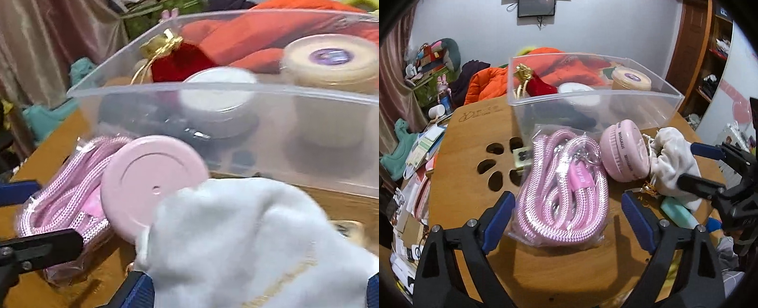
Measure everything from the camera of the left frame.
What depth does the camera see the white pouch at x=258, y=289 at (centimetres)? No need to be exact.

about 10 cm

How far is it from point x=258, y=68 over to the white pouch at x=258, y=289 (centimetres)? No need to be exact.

about 25 cm

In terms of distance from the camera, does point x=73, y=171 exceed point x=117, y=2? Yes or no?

no

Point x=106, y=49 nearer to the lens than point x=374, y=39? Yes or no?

no

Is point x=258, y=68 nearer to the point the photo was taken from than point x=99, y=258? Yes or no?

no

